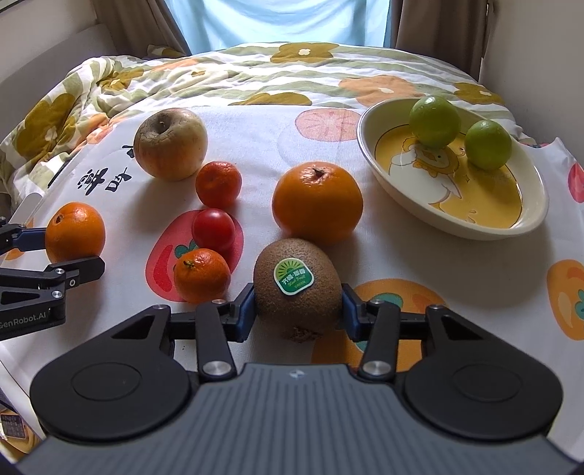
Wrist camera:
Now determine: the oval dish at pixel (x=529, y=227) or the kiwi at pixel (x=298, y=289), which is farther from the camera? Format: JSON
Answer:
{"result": "oval dish"}
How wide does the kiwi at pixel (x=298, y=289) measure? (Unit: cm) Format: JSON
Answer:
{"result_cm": 4.0}
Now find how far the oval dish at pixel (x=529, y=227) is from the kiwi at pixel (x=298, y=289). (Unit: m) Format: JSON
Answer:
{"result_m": 0.178}
